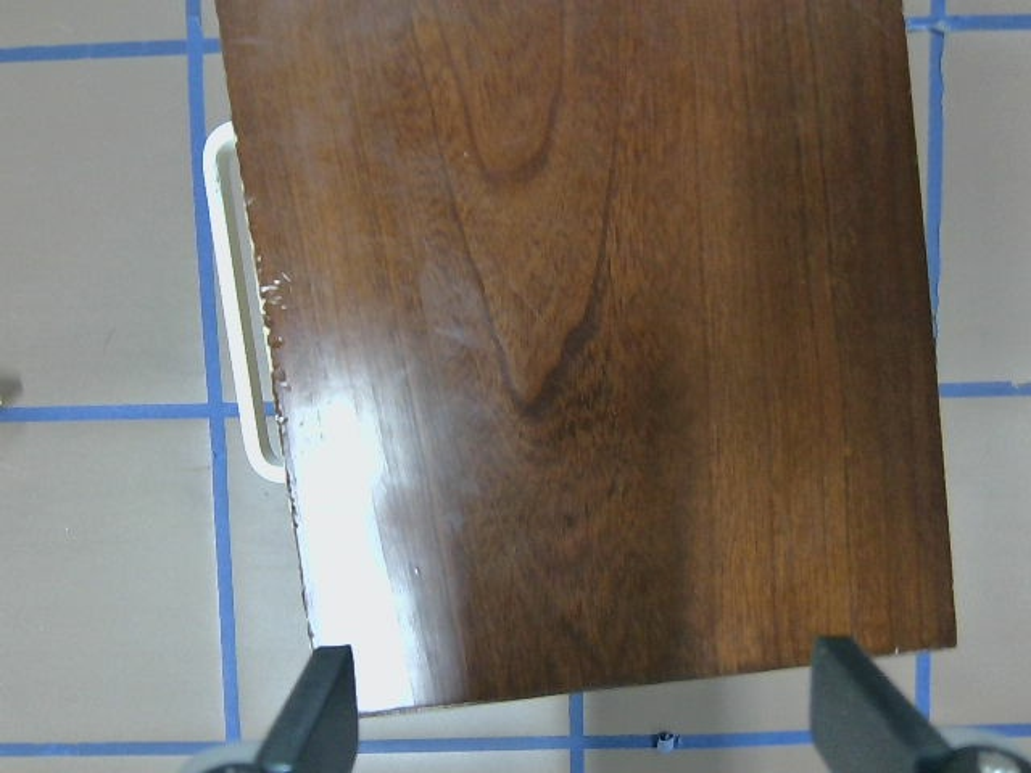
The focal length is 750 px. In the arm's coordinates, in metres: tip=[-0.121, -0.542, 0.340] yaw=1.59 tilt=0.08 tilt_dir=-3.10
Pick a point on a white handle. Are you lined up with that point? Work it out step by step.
White handle: pixel (219, 145)
Going straight down, the gripper lands at: (555, 524)
Error right in the image ≈ -0.150 m
Error up in the image ≈ 0.167 m
Image right, in the arm's axes = (cos(yaw), sin(yaw)) = (cos(1.59), sin(1.59)) = (-0.019, 1.000)
Image up, in the arm's axes = (-sin(yaw), cos(yaw)) = (-1.000, -0.019)
Move = error right × image right + error up × image up = -0.150 × (-0.019, 1.000) + 0.167 × (-1.000, -0.019) = (-0.164, -0.153) m
New position = tip + move = (-0.121, -0.542) + (-0.164, -0.153) = (-0.285, -0.695) m
Length of the move = √((-0.164)² + (-0.153)²) = 0.224 m
Lined up (within 0.02 m)? 0.224 ≥ 0.02, so no
